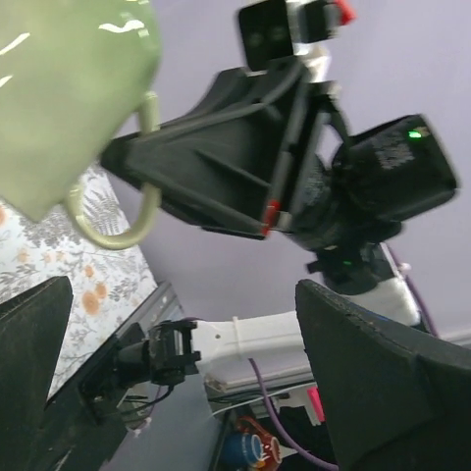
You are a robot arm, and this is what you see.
Operator check: the handle at [139, 230] left or right of TCP?
left
Estimate the distance from the fingertips to the mug at [18, 88].
87 millimetres
Along the gripper's forward direction, how far do the fingertips have left to the handle at [139, 230]?
30 millimetres
